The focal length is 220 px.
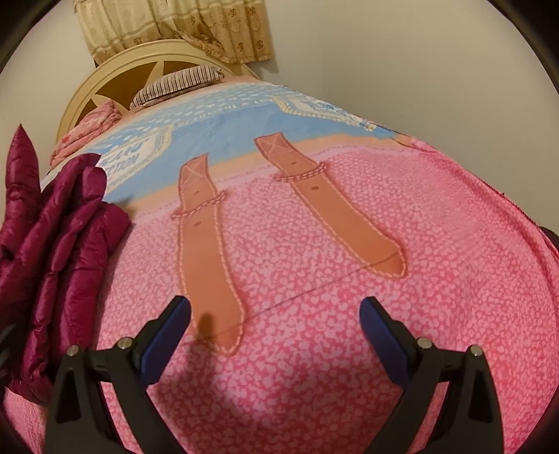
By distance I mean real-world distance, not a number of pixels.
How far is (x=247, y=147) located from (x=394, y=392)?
32.0 cm

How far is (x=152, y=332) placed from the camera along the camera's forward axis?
0.236ft

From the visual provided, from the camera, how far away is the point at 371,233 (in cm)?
16.0

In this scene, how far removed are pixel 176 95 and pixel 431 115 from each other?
1454mm

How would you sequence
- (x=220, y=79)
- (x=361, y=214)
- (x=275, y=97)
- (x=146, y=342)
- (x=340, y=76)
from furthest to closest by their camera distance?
(x=340, y=76) > (x=220, y=79) > (x=275, y=97) > (x=361, y=214) > (x=146, y=342)

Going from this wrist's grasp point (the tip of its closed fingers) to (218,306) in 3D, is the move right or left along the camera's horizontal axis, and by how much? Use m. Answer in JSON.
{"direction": "left", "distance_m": 0.037}

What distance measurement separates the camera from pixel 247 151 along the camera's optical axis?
0.283 meters

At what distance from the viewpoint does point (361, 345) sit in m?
0.104

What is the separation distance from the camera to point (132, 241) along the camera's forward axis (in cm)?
18.9

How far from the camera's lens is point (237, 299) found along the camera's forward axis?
135 millimetres

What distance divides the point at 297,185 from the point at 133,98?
5.787 ft

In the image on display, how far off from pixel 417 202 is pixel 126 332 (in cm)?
28.5

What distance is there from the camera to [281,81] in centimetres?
144.6

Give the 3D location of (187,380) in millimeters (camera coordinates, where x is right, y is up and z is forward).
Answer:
(-51, -84, 99)

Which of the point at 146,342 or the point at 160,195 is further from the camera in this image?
the point at 160,195

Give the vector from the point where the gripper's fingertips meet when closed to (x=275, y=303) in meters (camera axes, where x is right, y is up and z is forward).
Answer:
(0.000, -0.004, 0.001)

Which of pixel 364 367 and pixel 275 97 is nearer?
pixel 364 367

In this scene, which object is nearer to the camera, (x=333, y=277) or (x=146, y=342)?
(x=146, y=342)

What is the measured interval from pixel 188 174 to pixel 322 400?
285 millimetres

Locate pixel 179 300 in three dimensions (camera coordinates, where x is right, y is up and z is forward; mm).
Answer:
(-47, -31, 97)

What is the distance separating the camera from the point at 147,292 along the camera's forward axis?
14.5 cm

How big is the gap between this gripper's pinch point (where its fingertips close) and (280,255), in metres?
0.036

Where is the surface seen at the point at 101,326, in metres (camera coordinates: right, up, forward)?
(-0.143, -0.073, 0.124)

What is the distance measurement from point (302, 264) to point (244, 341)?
6.6 cm

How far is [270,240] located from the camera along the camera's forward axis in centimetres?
16.7

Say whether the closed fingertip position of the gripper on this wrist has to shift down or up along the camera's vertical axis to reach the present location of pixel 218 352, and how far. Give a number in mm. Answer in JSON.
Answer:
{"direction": "down", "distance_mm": 31}

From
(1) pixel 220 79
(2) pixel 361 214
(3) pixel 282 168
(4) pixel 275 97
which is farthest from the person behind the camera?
(1) pixel 220 79
